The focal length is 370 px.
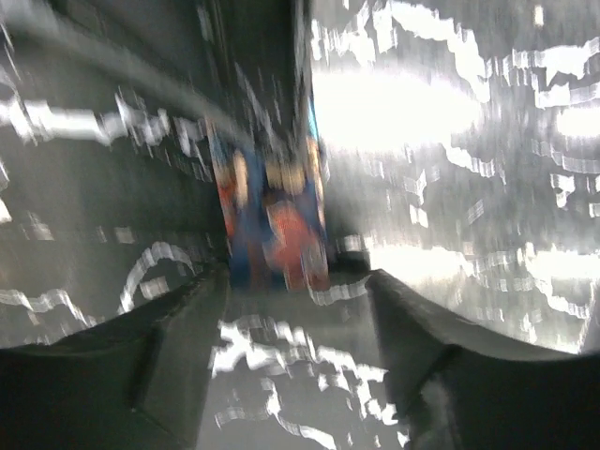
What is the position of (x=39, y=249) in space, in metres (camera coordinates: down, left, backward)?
(0.008, 0.104, -0.144)

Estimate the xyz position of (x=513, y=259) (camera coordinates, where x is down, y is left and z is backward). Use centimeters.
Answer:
(1.4, -9.4, -16.1)

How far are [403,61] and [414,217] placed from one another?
0.200ft

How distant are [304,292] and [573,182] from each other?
0.124m

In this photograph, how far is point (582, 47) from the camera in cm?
14.0

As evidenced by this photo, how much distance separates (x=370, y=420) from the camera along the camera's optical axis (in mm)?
178

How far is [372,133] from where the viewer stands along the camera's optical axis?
0.467ft

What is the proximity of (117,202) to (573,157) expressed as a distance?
18.7cm

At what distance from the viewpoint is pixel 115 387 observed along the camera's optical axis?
0.203ft

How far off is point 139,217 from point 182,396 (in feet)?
0.245

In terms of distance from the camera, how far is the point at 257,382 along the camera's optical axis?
0.549 ft

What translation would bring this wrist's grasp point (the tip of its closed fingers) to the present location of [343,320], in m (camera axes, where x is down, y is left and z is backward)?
(0.021, -0.021, -0.013)

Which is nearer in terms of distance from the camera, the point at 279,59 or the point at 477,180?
the point at 279,59

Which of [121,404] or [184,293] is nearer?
[121,404]

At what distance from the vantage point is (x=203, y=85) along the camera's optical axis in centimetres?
10.2

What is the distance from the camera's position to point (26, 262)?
0.145 meters

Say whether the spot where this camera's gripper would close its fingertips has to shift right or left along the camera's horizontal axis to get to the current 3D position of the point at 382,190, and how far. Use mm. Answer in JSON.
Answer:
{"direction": "right", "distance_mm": 35}

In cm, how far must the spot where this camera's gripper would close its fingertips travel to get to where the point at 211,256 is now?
3.6

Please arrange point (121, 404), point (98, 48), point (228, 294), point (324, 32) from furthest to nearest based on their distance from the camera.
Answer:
point (228, 294) → point (324, 32) → point (98, 48) → point (121, 404)

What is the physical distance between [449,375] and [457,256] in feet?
0.316

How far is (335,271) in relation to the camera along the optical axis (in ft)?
0.512

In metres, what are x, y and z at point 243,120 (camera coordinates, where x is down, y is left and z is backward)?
(-0.033, 0.018, -0.111)

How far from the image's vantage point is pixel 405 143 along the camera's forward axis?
14.4cm

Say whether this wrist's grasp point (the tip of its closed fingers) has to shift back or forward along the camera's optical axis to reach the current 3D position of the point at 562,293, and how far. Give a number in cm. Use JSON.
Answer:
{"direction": "forward", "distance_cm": 1.9}

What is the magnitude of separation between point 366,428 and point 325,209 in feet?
0.370

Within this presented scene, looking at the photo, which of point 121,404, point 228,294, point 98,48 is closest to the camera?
point 121,404

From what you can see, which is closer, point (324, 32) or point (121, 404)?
point (121, 404)
